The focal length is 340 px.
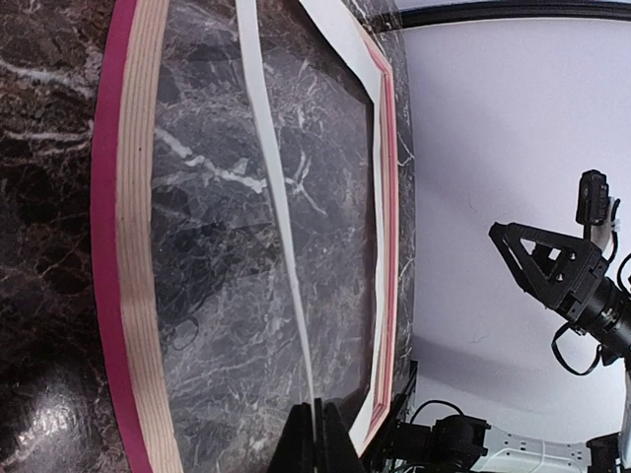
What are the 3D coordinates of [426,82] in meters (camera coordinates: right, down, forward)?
(0.240, -0.313, 0.604)

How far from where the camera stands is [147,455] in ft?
0.316

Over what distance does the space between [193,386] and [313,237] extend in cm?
13.4

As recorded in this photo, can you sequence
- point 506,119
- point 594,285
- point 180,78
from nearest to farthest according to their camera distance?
point 180,78, point 594,285, point 506,119

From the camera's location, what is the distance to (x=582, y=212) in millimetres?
258

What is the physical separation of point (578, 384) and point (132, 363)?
77.1 centimetres

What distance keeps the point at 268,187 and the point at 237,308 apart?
0.071 metres

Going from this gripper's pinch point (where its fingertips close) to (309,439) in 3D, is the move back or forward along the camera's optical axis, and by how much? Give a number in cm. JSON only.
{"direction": "back", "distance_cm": 1.8}

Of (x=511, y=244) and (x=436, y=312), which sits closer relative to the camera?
(x=511, y=244)

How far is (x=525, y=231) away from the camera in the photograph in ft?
0.817

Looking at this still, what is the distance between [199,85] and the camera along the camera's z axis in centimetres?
14.2

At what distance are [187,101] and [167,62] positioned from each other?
0.068 feet

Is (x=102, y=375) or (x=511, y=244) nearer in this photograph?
(x=102, y=375)

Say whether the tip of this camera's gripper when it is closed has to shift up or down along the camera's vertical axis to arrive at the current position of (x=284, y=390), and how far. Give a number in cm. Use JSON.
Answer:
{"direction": "down", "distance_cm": 4.8}

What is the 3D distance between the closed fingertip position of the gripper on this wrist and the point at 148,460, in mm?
67

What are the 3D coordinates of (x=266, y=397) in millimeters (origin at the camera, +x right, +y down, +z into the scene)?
(-25, 99, 192)

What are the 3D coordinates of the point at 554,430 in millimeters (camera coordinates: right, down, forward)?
(534, 415, 509)

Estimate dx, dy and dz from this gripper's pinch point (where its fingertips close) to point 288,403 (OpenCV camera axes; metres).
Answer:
(-0.015, 0.060, 0.121)

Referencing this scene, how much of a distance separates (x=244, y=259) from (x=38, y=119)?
11.9cm

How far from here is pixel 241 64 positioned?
6.52 inches

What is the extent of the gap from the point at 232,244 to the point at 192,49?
9.8 centimetres

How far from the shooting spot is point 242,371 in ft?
0.566

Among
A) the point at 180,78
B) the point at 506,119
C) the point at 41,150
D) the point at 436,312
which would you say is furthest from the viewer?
the point at 436,312

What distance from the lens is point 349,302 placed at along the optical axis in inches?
12.00

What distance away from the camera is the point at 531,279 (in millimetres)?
241

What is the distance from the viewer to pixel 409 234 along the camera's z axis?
52.3 centimetres

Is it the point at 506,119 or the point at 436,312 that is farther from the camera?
the point at 436,312
